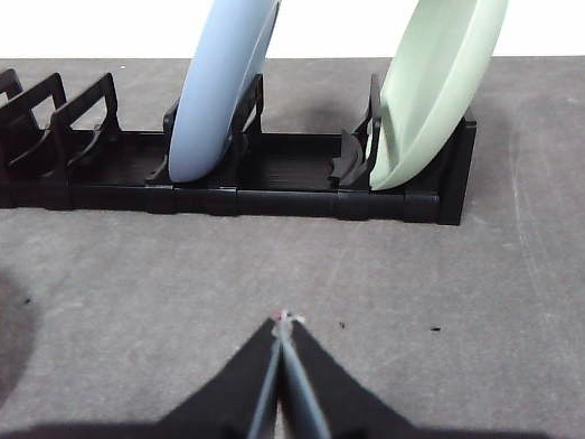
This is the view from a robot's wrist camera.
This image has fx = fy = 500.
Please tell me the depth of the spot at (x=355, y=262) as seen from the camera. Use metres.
About 0.338 m from the camera.
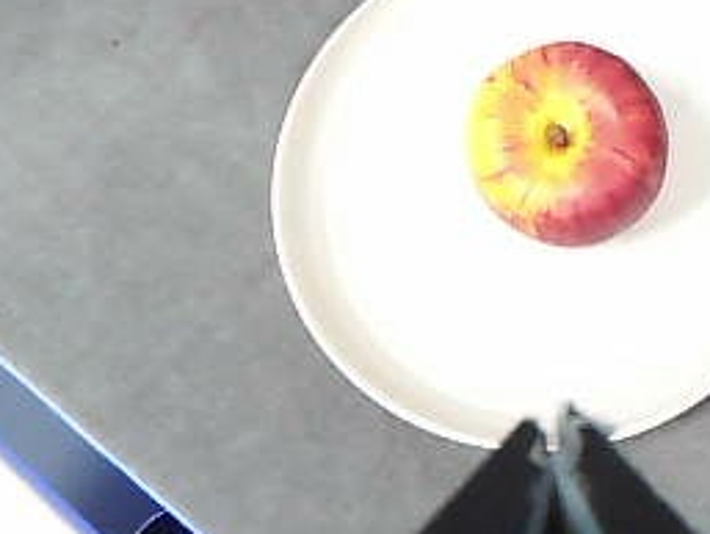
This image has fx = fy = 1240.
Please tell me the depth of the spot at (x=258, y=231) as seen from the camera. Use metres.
About 0.496 m from the camera.
